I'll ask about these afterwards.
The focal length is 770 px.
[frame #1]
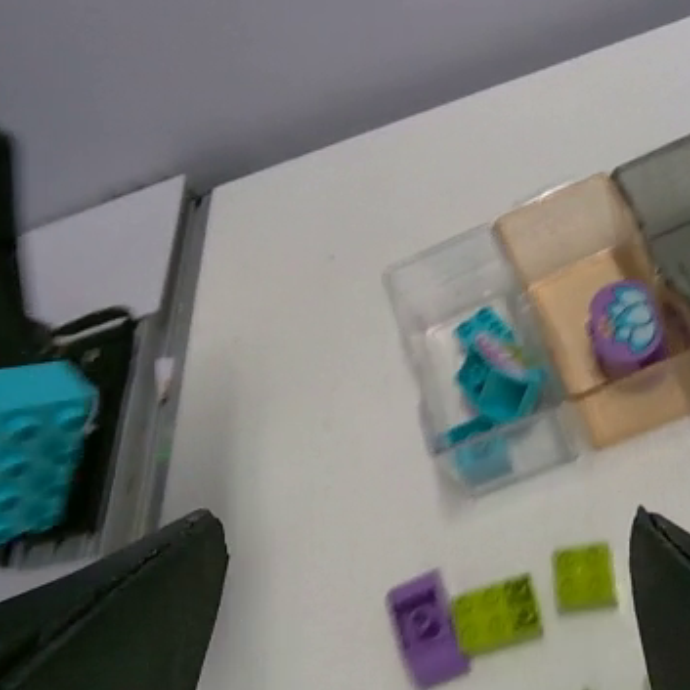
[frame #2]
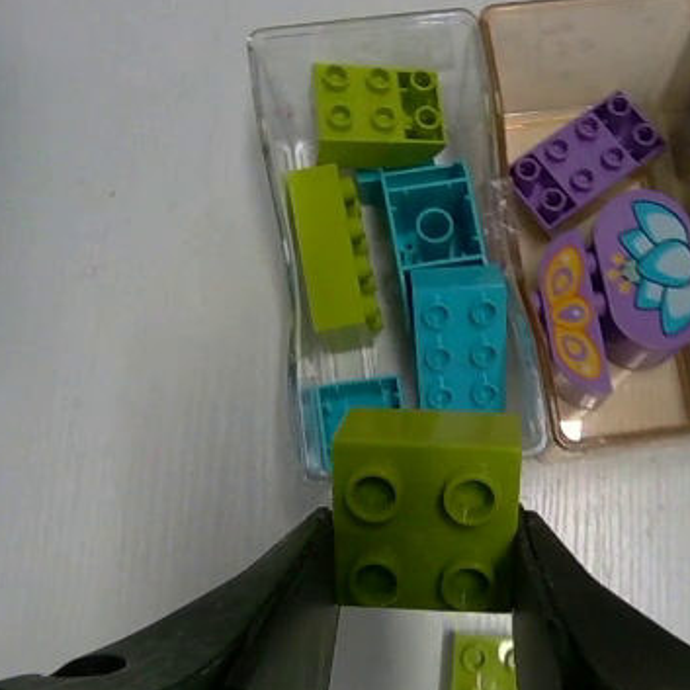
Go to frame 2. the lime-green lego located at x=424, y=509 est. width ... 3 cm.
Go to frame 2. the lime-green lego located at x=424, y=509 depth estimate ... 12 cm.
